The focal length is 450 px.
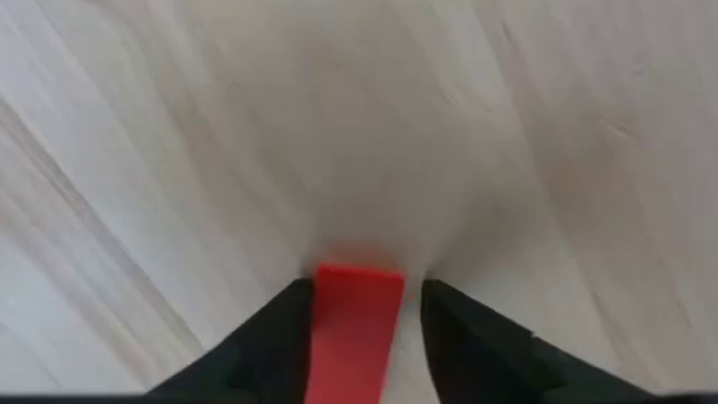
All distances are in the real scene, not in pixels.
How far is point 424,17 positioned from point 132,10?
55mm

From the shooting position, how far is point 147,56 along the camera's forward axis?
8.5 cm

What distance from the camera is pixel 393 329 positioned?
103 mm

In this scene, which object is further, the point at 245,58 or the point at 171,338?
the point at 171,338

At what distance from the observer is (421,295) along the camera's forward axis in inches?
4.05

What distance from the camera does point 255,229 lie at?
0.098 metres

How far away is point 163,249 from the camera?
0.331 ft

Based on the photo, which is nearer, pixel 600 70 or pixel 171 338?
pixel 600 70

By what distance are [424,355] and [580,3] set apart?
0.265 feet

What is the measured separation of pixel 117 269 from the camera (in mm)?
103

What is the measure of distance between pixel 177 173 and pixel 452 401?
77 millimetres

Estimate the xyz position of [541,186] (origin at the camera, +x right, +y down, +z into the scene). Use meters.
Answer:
(0.037, -0.003, 0.093)

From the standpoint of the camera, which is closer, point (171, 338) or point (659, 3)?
point (659, 3)

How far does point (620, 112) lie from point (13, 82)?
0.397 ft

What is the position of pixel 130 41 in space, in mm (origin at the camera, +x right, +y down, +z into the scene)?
(-44, -31, 84)

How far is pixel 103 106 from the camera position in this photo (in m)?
0.089

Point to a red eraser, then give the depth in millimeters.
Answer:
(354, 334), 102 millimeters

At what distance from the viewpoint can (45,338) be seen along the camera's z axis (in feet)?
0.367
